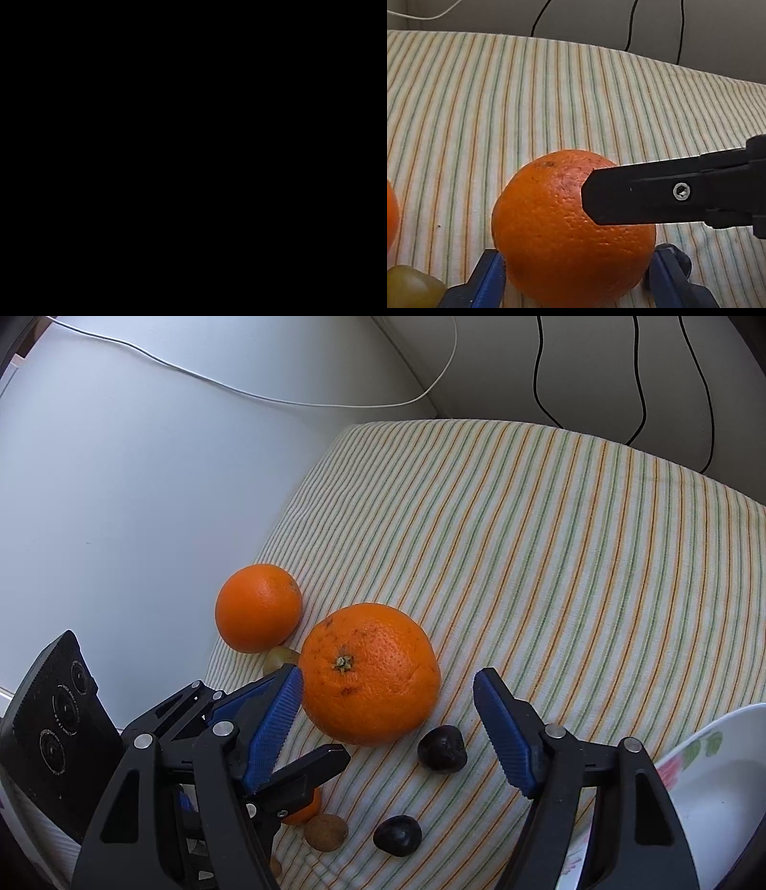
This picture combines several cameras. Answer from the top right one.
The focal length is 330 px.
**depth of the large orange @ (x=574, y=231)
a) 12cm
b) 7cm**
a)

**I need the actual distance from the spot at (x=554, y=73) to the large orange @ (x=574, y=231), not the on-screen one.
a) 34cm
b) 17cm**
b)

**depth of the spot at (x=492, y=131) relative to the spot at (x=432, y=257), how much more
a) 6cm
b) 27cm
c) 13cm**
a)

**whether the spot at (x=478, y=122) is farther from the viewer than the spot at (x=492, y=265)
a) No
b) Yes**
b)

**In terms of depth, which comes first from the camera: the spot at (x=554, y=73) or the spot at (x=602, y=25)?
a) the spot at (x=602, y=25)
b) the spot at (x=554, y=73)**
b)

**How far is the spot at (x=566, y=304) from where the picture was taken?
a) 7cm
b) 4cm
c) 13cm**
c)

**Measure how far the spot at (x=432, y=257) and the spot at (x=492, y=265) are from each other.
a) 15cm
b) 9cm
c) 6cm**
c)

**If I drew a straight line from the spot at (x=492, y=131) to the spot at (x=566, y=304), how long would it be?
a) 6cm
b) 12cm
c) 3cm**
b)

